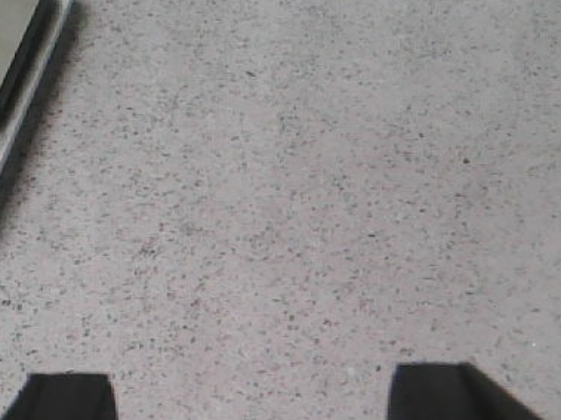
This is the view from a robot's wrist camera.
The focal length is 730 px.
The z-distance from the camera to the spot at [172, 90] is 40 centimeters.
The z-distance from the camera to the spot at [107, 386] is 10 centimeters.
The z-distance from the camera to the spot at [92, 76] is 40 centimeters.
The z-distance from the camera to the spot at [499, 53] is 44 centimeters.
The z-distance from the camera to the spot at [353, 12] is 46 centimeters.
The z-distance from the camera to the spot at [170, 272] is 32 centimeters.
